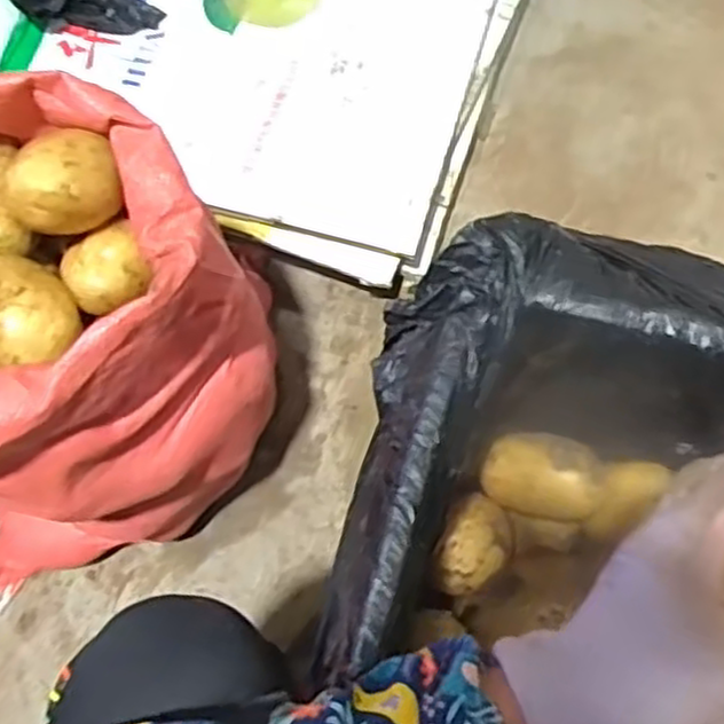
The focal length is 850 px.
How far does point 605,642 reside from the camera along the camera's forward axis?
30.6 cm

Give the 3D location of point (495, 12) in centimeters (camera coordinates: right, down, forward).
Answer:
(15.3, -40.0, 95.3)

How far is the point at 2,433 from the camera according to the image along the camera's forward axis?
536mm

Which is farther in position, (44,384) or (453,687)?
(44,384)

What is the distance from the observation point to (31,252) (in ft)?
2.122

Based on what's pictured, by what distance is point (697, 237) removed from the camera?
905 millimetres

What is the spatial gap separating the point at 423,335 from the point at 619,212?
1.585 ft

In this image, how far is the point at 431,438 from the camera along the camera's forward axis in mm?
480

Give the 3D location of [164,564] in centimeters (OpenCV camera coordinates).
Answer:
(-19.2, 19.7, 84.3)

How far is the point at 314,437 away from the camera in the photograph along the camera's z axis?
2.856 feet

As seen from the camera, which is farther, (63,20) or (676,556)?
(63,20)

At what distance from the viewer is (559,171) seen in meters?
0.957

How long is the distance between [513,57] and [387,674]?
0.847 m

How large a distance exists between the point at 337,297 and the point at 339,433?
0.501 feet

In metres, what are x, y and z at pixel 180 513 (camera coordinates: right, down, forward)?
(-0.162, 0.135, 0.770)

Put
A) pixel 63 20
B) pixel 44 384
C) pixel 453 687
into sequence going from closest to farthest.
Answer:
1. pixel 453 687
2. pixel 44 384
3. pixel 63 20

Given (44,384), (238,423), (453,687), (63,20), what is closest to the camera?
(453,687)

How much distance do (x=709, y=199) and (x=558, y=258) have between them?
0.493 meters

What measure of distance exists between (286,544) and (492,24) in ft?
2.018

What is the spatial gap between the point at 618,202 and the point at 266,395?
1.546ft

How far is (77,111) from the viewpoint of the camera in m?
0.576

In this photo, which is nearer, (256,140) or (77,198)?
(77,198)

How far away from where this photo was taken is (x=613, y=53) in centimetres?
100.7
